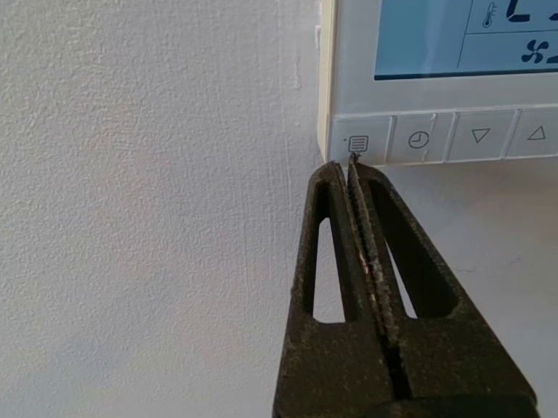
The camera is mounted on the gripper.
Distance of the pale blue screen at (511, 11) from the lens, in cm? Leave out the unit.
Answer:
10.3
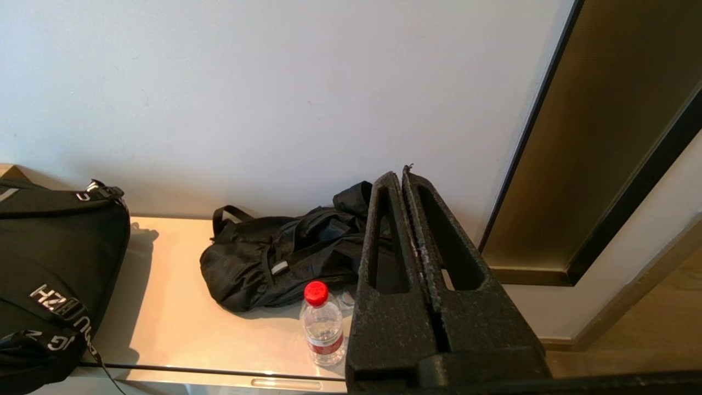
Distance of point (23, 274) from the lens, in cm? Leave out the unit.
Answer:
51.6
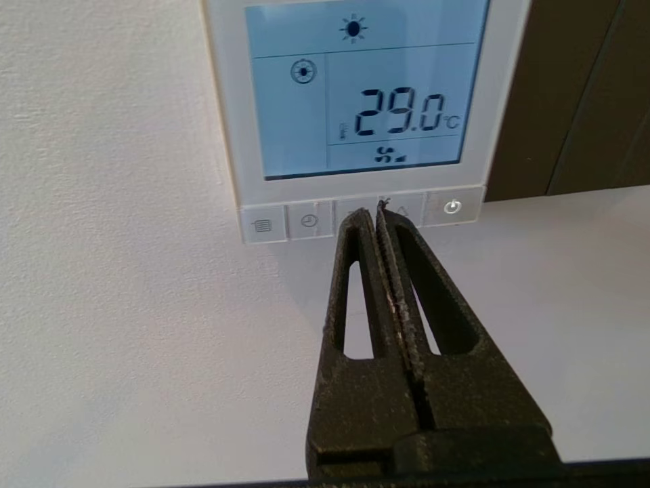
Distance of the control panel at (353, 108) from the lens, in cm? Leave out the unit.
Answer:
13.0
